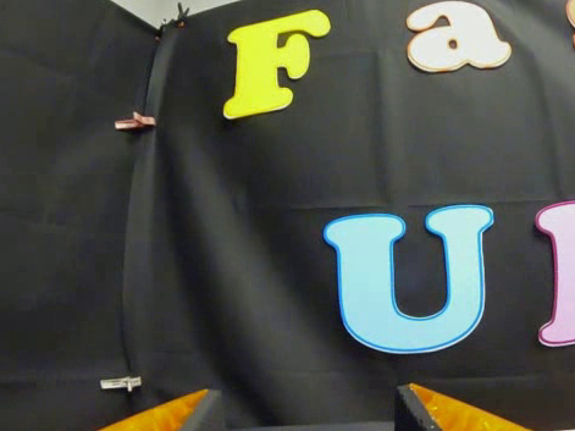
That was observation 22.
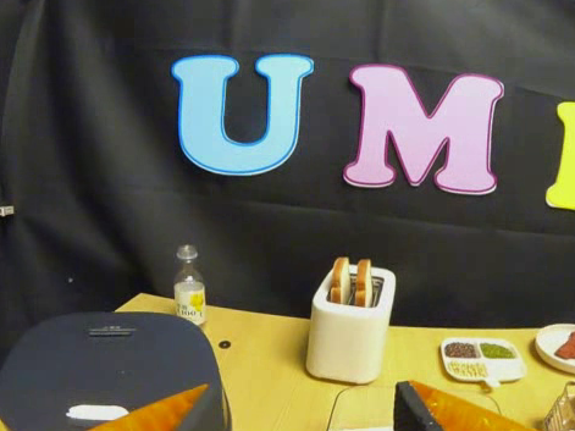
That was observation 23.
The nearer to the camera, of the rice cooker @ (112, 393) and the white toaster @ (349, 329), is the rice cooker.
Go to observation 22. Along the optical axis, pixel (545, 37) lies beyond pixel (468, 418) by fifty-six centimetres.
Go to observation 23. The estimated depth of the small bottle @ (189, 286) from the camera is seventy-four centimetres.
